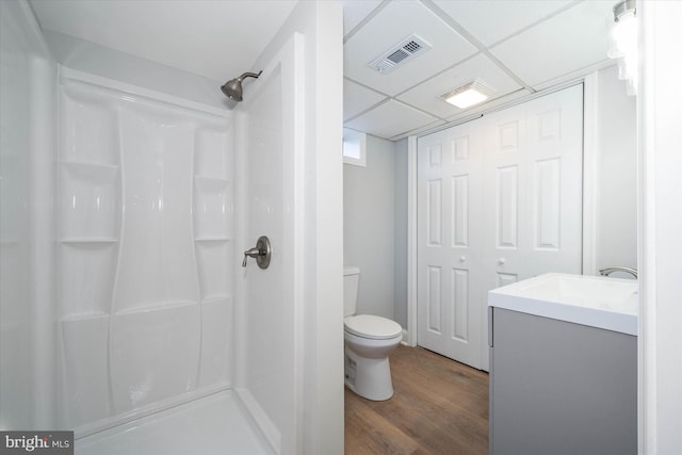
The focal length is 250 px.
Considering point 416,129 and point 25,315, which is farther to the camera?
point 416,129

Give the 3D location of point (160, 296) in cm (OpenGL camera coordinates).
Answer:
(-109, -42, -152)

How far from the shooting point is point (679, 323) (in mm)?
363

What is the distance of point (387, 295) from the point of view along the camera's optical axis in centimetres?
264

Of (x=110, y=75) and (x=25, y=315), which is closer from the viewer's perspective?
(x=25, y=315)

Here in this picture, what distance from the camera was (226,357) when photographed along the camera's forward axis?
1711 millimetres

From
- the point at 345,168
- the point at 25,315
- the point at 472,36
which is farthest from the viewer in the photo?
the point at 345,168

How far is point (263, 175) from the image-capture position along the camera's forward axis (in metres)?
1.37

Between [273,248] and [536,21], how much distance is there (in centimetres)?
162

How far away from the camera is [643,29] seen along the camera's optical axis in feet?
1.26

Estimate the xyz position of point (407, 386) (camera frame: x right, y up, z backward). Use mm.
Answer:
(493, -1175, -1861)

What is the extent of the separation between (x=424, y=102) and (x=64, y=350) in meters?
2.62

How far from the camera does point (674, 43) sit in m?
0.36

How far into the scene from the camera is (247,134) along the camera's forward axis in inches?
63.4

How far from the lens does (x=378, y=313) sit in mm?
2545

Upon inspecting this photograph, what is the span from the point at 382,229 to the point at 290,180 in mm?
1696

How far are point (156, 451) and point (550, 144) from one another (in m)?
2.93

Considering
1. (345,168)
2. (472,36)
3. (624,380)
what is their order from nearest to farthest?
1. (624,380)
2. (472,36)
3. (345,168)

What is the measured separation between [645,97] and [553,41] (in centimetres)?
130

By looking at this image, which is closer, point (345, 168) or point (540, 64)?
point (540, 64)

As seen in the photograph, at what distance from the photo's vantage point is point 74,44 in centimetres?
130

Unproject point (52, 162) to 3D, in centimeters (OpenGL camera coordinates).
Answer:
(-137, 31, -120)

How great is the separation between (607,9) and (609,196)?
1.00 meters
